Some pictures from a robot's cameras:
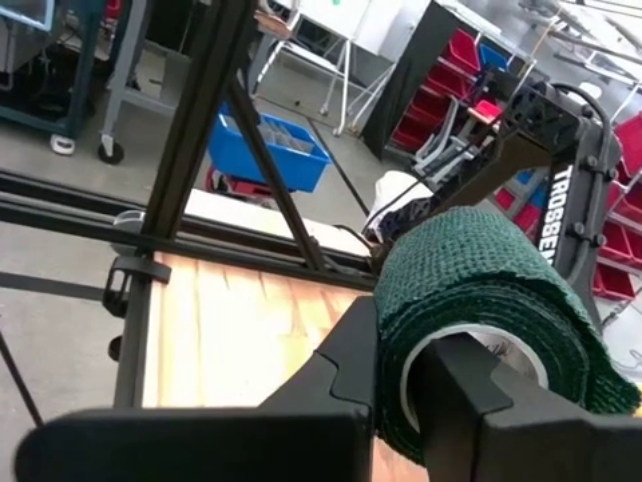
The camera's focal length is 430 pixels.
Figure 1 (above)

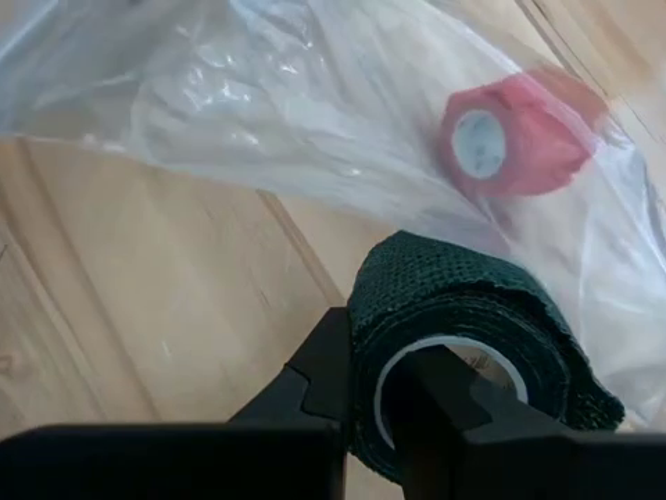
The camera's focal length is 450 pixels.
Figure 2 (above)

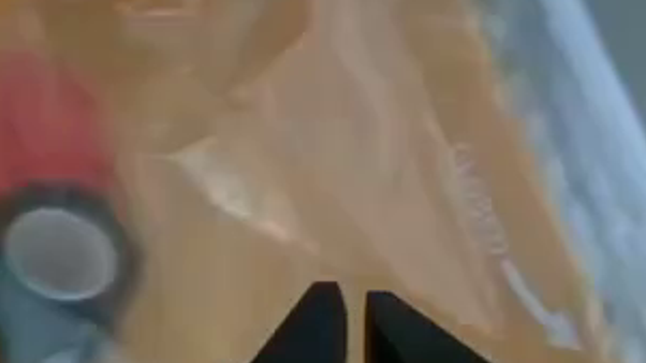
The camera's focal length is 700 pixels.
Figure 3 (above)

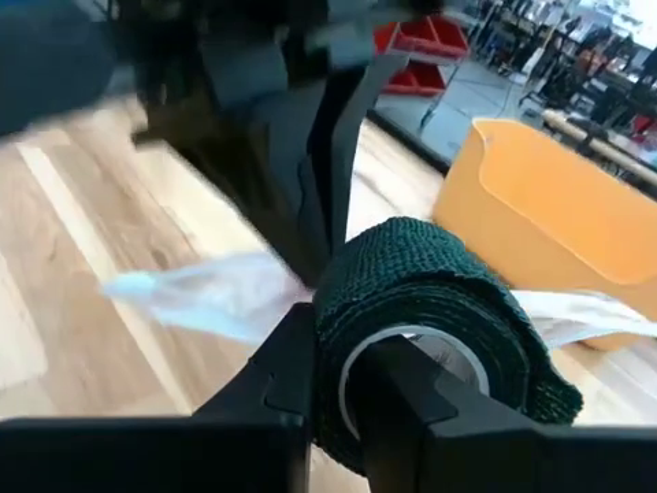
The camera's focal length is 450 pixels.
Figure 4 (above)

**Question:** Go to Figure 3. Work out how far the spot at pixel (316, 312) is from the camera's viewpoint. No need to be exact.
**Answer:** 0.1 m

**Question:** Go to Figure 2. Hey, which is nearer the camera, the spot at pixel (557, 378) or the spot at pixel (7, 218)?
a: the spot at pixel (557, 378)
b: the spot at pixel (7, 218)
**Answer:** a

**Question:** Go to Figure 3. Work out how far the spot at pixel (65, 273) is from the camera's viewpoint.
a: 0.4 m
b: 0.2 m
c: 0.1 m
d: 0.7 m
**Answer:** b

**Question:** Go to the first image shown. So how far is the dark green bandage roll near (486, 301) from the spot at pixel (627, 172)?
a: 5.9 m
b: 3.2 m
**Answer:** b

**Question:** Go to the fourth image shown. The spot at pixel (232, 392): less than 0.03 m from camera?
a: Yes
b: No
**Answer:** b

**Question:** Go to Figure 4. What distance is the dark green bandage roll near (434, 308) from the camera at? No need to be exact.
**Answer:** 0.1 m

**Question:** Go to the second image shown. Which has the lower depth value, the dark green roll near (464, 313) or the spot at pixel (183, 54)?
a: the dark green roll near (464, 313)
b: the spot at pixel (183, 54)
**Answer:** a

